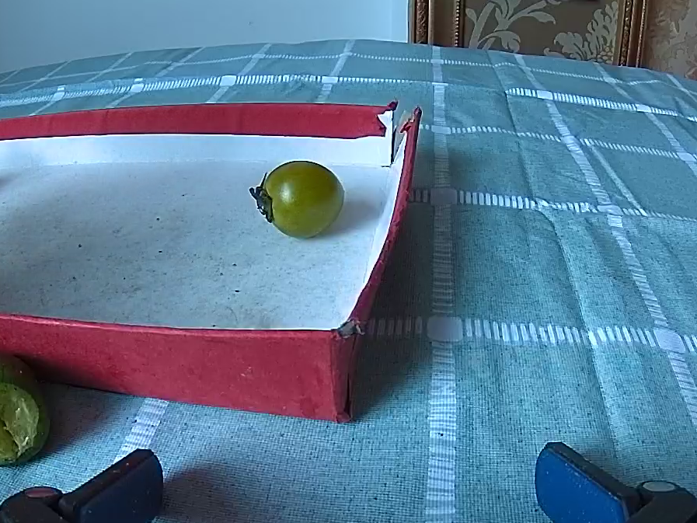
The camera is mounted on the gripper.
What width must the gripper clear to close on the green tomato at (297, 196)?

Something like 3.2 cm.

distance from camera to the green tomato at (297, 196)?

22.8 cm or so.

